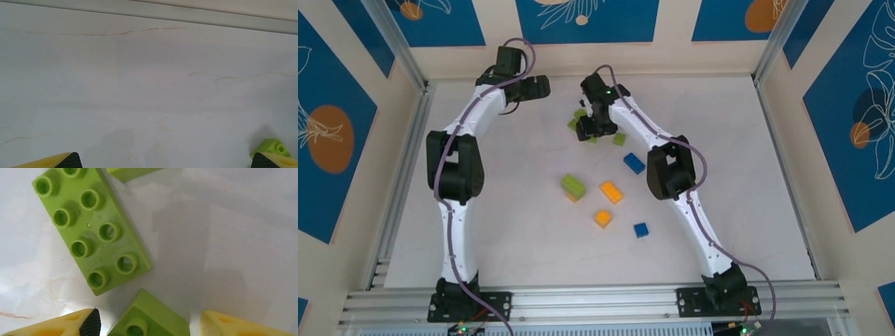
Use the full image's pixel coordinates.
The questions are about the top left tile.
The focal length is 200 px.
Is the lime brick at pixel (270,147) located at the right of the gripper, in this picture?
Yep
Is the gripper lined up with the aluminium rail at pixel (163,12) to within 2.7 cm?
Nope
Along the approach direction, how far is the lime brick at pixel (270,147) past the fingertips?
3.8 in
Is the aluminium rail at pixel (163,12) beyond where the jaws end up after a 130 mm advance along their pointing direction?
Yep
